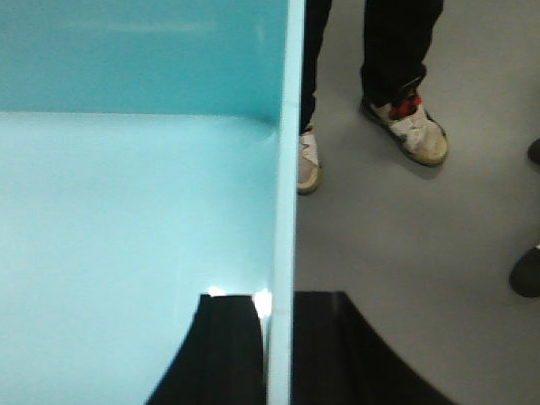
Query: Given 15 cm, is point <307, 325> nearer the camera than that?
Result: Yes
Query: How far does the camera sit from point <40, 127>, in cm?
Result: Maybe 22.9 cm.
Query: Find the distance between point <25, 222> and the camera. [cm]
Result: That's 20.9 cm.
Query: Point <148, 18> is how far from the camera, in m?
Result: About 0.193 m from the camera.
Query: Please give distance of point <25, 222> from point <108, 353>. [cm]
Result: About 6.5 cm apart.
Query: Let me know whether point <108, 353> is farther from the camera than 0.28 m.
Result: No
